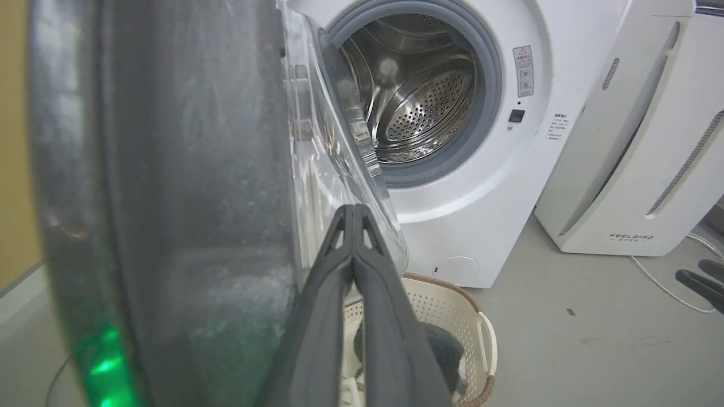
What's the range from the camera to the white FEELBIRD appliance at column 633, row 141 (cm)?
64.0cm

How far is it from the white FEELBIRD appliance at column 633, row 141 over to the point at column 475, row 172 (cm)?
46.0cm

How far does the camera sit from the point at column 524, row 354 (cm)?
60.8cm

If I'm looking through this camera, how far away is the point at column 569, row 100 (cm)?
44.1cm

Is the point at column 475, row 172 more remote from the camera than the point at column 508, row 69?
Yep

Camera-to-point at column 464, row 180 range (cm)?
55.8cm

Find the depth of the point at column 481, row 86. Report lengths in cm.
46.4cm

